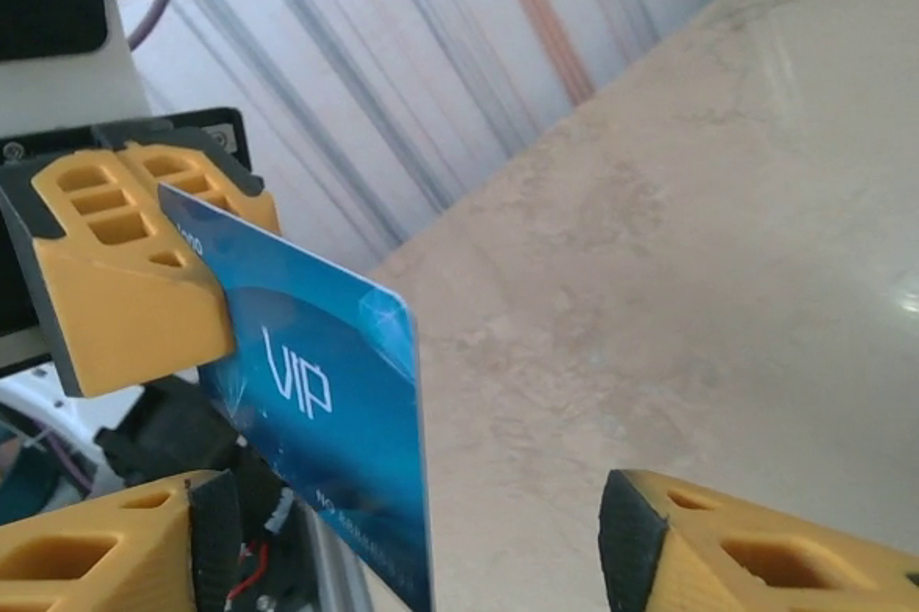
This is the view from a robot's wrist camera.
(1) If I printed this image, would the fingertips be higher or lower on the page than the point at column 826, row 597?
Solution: higher
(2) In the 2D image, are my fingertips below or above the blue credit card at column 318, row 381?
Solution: below
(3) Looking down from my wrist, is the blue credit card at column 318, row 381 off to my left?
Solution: yes
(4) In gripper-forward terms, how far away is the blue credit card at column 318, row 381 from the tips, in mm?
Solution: approx. 8 millimetres
